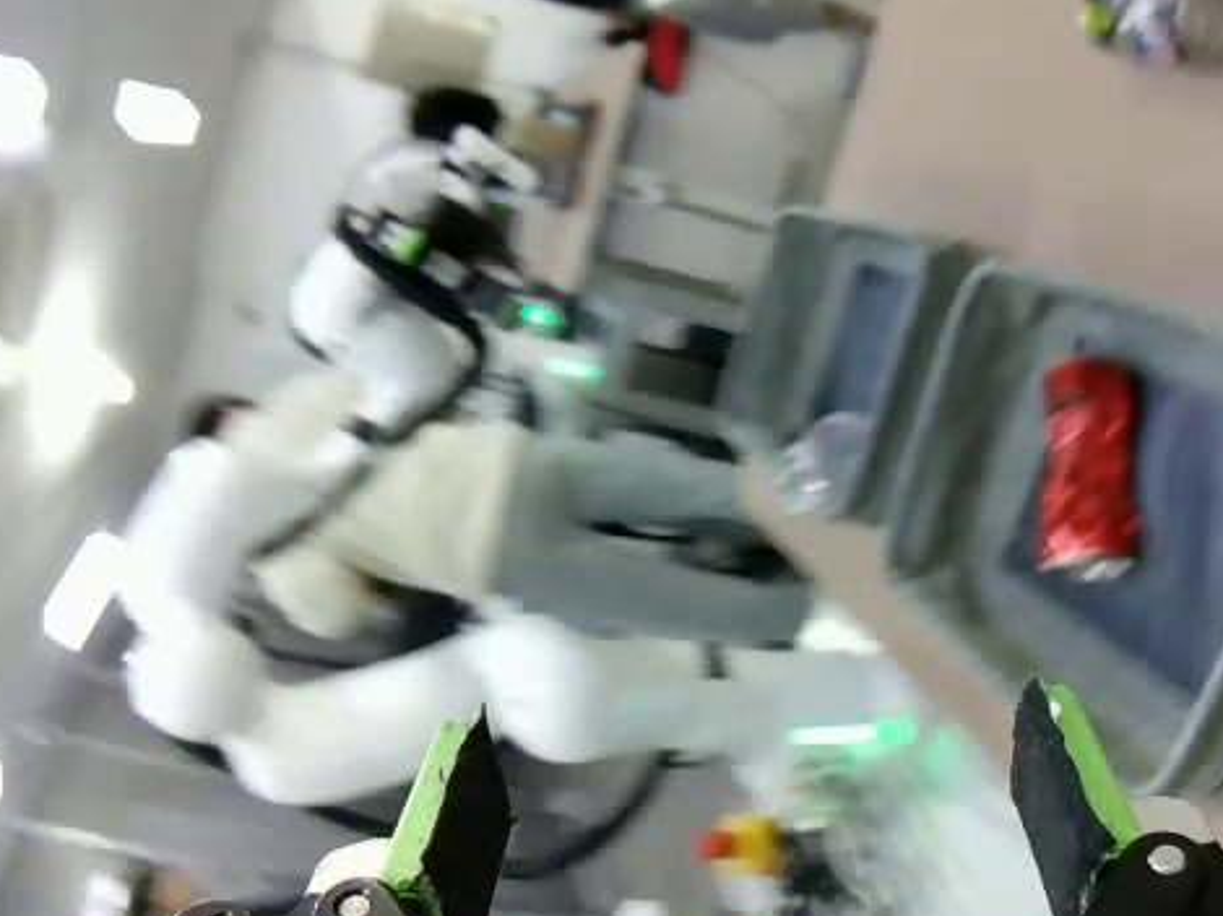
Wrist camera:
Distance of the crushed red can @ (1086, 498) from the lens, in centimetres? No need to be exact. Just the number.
52
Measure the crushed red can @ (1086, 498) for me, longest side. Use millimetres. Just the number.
131
